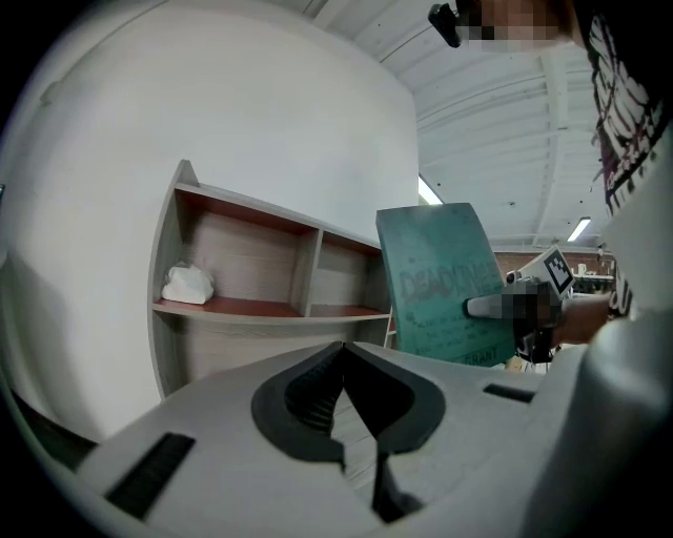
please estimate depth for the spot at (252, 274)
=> 15.2 inches
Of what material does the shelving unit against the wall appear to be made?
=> Wood or wood-effect board
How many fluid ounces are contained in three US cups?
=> 24 fluid ounces
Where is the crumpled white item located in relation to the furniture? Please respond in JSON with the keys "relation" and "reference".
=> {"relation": "in", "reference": "the left compartment of the shelving unit"}
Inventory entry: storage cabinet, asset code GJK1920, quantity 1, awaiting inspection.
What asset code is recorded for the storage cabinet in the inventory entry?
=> GJK1920
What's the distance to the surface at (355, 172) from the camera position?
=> 22.4 inches
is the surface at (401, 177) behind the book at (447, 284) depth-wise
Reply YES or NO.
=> YES
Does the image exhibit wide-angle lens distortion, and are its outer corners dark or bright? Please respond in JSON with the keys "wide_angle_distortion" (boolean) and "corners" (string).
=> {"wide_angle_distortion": true, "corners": "dark"}
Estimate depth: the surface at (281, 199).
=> 16.4 inches
